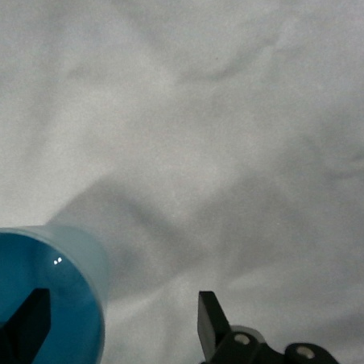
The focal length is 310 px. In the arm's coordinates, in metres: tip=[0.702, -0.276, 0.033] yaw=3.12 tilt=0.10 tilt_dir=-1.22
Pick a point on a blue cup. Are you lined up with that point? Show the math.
Blue cup: pixel (5, 305)
Going straight down, the gripper lands at: (128, 291)
Gap right in the picture ≈ -0.066 m
Gap up in the picture ≈ 0.001 m
Picture right, in the arm's axes = (cos(yaw), sin(yaw)) = (cos(3.12), sin(3.12)) = (-1.000, 0.022)
Picture up, in the arm's axes = (-sin(yaw), cos(yaw)) = (-0.022, -1.000)
Move = gap right × picture right + gap up × picture up = -0.066 × (-1.000, 0.022) + 0.001 × (-0.022, -1.000) = (0.066, -0.002) m
Goal = tip + move = (0.702, -0.276) + (0.066, -0.002) = (0.768, -0.278) m
Length of the move = √(0.066² + (-0.002)²) = 0.066 m
Lined up (within 0.02 m)? 0.066 ≥ 0.02, so no
